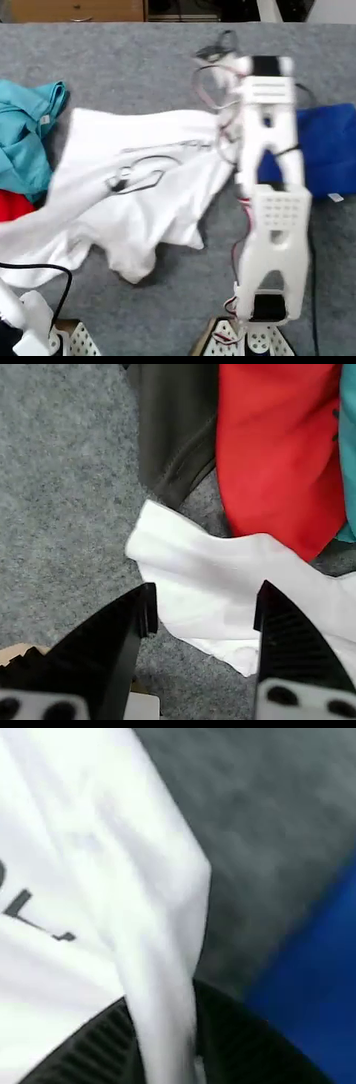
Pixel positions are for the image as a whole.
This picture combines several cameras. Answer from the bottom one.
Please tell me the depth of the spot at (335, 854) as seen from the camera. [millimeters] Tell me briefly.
From where the picture was taken, the spot at (335, 854) is about 153 mm away.

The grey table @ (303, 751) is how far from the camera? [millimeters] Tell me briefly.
Seen from the camera, the grey table @ (303, 751) lies at a depth of 143 mm.

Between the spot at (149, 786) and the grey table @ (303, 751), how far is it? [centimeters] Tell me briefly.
The estimated distance from the spot at (149, 786) to the grey table @ (303, 751) is 5.0 cm.

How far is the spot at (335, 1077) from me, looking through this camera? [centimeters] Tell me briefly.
The depth of the spot at (335, 1077) is 16.6 cm.

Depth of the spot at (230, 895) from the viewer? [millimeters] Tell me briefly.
In this image, the depth of the spot at (230, 895) is roughly 161 mm.

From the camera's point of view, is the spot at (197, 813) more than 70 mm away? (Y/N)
Y

